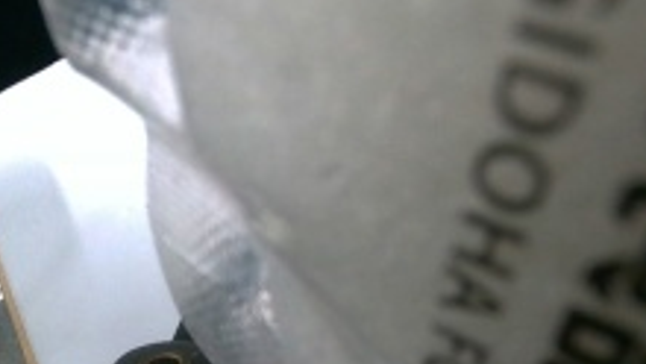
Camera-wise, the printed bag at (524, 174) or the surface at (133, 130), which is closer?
printed bag at (524, 174)
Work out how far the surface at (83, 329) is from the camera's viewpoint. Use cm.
25.5
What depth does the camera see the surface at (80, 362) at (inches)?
9.6
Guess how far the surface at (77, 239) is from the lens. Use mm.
290
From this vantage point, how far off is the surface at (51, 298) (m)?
0.271
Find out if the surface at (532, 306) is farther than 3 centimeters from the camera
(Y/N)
Y
